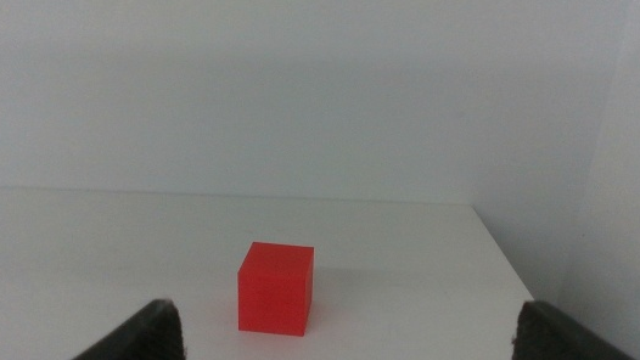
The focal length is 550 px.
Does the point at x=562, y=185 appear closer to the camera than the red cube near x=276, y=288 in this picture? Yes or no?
no

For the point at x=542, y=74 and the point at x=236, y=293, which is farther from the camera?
the point at x=542, y=74

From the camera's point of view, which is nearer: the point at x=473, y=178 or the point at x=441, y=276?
the point at x=441, y=276

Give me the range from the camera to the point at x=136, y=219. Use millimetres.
around 566 mm

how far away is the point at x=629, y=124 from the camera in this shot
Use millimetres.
around 590 mm

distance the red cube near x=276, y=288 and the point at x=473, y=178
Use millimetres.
around 351 mm

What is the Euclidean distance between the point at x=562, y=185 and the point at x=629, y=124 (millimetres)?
around 111 mm

